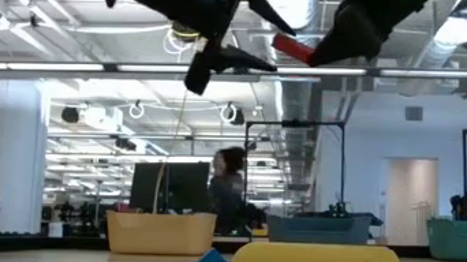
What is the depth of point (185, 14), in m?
0.511
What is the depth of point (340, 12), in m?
0.440
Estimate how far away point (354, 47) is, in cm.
45.3
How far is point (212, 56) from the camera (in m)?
0.544
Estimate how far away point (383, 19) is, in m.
0.497
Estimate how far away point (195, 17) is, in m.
0.513
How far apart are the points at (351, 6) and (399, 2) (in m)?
0.077
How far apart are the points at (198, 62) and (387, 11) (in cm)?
22.8
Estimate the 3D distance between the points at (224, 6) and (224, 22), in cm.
7.0
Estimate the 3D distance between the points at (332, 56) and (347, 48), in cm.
2.2
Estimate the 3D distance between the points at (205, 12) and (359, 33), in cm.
18.6
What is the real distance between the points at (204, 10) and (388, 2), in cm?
20.7
